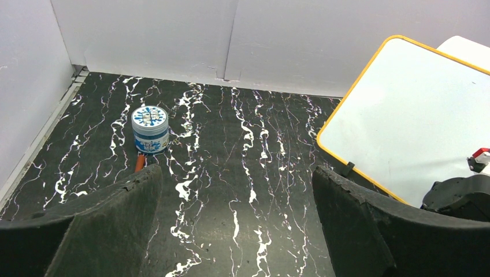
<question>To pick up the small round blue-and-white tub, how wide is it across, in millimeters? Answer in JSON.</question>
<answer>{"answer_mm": 59}</answer>
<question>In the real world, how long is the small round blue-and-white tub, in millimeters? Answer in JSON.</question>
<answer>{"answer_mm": 89}</answer>
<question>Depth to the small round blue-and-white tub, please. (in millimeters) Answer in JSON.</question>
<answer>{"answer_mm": 458}</answer>
